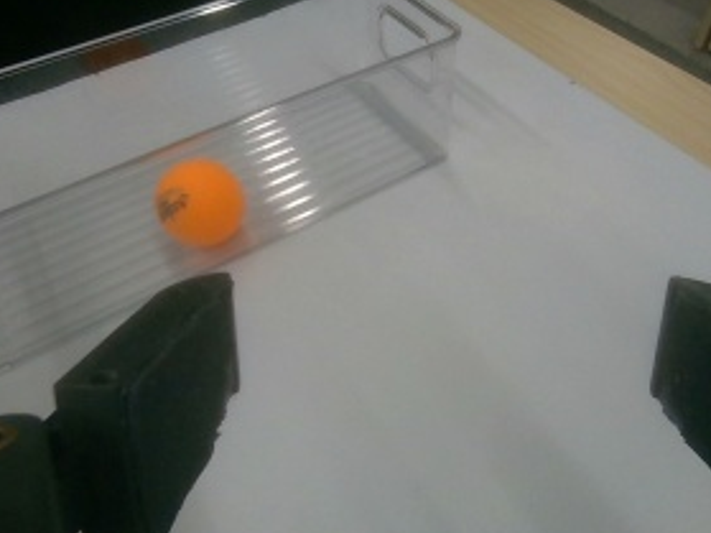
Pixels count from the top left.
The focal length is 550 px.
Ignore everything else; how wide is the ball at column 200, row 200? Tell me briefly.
Maybe 0.037 m.
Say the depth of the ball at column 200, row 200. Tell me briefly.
0.237 m or so.
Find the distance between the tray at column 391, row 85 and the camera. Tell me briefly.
Maybe 0.247 m.
